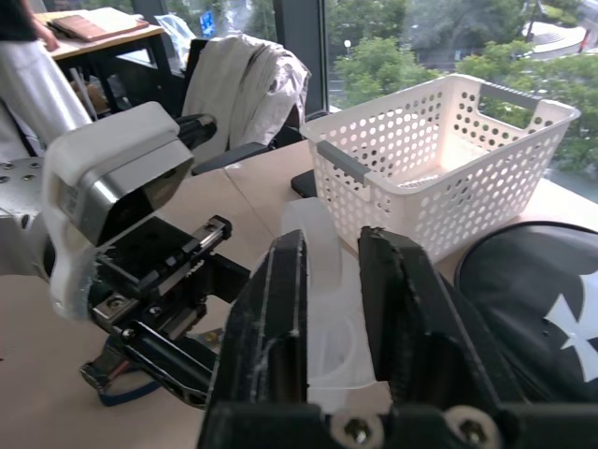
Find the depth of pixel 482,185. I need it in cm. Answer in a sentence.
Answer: From the viewpoint of this photo, pixel 482,185 is 34.9 centimetres away.
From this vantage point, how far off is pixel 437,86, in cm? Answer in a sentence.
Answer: Relative to the camera, pixel 437,86 sits at a depth of 46.0 centimetres.
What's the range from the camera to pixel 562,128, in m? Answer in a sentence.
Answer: The range from the camera to pixel 562,128 is 0.364 metres.
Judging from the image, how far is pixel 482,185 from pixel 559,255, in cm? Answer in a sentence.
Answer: The actual distance between pixel 482,185 and pixel 559,255 is close to 9.6 centimetres.
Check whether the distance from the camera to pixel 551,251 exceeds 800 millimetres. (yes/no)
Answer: No
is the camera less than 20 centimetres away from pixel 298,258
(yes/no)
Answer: Yes
